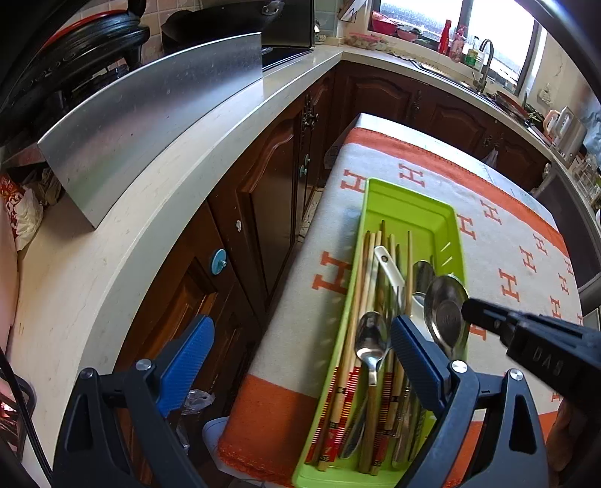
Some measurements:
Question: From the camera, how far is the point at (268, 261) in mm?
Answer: roughly 578 mm

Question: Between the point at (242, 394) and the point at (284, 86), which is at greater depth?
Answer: the point at (284, 86)

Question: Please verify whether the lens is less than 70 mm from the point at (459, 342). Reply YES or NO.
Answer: NO

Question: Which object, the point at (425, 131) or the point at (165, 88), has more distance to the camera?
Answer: the point at (425, 131)

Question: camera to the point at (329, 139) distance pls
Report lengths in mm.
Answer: roughly 920 mm

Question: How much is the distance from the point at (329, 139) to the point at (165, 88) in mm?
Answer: roughly 889 mm

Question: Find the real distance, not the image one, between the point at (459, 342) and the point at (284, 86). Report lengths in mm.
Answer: roughly 377 mm

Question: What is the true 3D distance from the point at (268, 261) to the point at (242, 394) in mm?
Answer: roughly 426 mm

